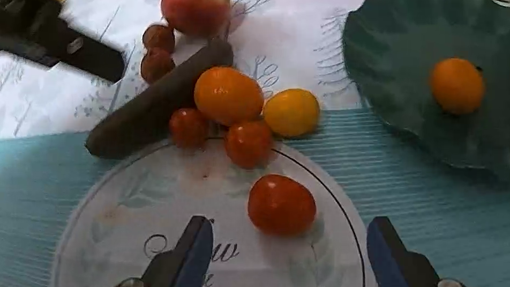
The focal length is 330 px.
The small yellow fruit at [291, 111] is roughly 3.5 cm across.
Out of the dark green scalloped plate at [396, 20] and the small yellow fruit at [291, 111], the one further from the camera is the dark green scalloped plate.
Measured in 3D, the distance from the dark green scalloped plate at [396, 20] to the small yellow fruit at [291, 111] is 15.7 cm.
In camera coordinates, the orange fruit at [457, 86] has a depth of 19.0 cm.
